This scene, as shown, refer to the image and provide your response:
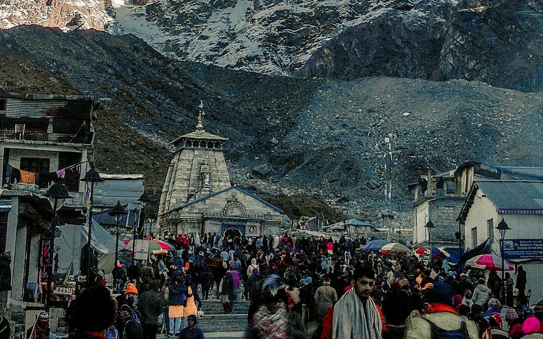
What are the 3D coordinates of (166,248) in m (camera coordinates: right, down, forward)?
(-4.17, 3.15, 30.47)

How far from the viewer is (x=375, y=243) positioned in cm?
3774

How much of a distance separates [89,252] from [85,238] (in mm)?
7533

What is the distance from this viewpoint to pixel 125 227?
3951 centimetres

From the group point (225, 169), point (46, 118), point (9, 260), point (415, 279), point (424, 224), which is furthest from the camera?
point (225, 169)

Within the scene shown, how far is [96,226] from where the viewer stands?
29650 millimetres

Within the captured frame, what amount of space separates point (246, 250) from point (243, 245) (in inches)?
150

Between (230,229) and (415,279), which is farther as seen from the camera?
(230,229)

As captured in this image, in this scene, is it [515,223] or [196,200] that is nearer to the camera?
[515,223]

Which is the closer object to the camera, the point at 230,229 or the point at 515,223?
the point at 515,223

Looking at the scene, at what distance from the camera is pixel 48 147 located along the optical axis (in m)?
30.7

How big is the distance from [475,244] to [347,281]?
23959 mm

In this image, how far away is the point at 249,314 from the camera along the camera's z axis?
27.0 ft

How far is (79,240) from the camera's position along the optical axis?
2941cm

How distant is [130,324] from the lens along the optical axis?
491 inches

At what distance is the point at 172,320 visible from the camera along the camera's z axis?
17.5 m

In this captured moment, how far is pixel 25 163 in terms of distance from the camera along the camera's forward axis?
1195 inches

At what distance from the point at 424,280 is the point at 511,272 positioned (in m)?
12.6

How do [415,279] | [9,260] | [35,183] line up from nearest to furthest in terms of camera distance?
[9,260] → [415,279] → [35,183]

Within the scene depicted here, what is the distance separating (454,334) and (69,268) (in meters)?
22.5

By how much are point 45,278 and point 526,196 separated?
1890 cm

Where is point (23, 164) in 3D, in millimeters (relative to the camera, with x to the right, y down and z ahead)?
(-9793, -188, 30292)

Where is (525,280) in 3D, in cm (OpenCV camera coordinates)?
(766, 336, 2319)
